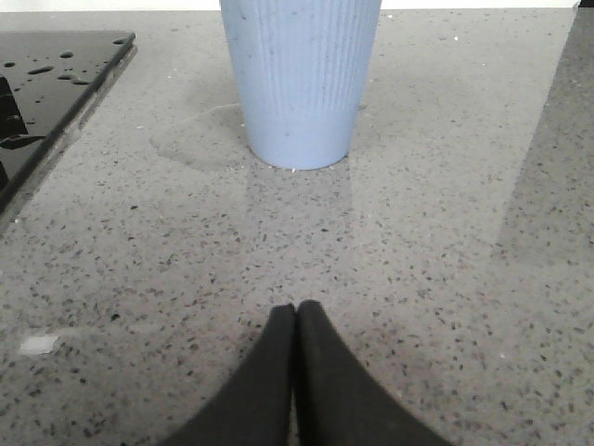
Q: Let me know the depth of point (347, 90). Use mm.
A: Somewhere near 213 millimetres.
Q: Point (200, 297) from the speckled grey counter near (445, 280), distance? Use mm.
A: Best guess: 93 millimetres.
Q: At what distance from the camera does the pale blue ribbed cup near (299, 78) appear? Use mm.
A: The camera is 202 millimetres from the pale blue ribbed cup near (299, 78).
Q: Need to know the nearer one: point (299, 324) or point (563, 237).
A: Point (299, 324), it seems.
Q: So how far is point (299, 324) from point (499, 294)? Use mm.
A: It's about 101 millimetres.
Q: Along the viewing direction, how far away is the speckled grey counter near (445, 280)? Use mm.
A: The camera is 175 millimetres from the speckled grey counter near (445, 280).
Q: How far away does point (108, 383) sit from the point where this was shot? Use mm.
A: About 139 millimetres.
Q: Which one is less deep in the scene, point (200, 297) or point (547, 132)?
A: That would be point (200, 297).
